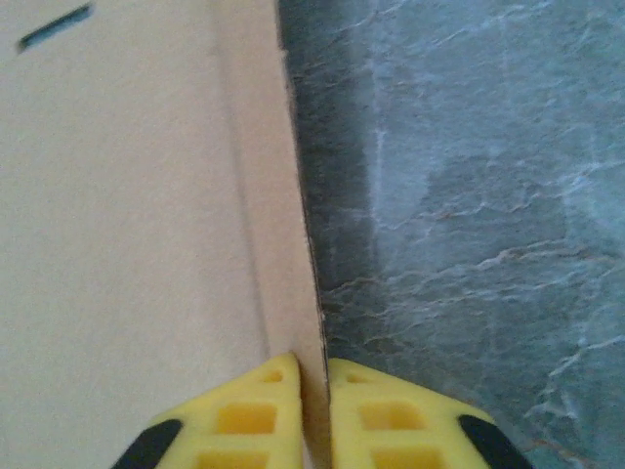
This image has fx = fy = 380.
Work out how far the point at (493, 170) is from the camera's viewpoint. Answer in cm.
Maybe 8.6 centimetres.
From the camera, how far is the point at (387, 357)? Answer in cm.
9.8 centimetres from the camera.
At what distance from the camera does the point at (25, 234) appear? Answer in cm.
Close to 15.1 centimetres.
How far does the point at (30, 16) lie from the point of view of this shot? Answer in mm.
Estimated at 141 millimetres.
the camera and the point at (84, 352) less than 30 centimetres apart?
yes
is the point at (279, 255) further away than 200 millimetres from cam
no
